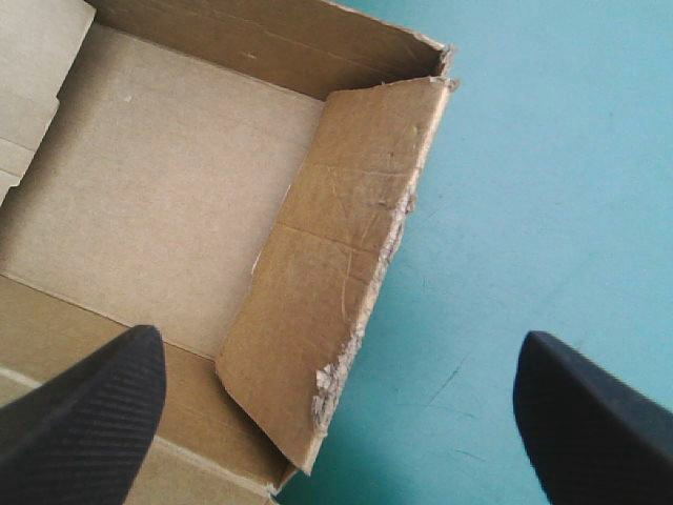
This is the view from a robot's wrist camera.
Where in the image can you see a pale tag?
not in view
Locate the tray floor and estimate the distance from the camera (centimeters).
[158, 200], 32 cm
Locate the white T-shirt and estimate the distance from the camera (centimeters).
not in the image
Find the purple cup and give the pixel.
not in this picture
